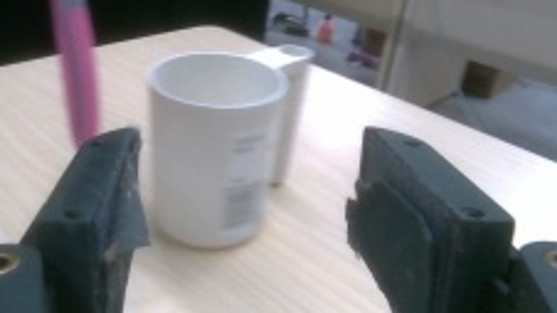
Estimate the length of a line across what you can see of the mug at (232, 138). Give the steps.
True size ≈ 11.3 cm
Edge pixels: (229, 55), (236, 242)
Apparent size = √((236 − 229)² + (242 − 55)²) = 187 px
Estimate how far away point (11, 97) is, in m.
0.481
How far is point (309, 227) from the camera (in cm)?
34.3
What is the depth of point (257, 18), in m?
1.454
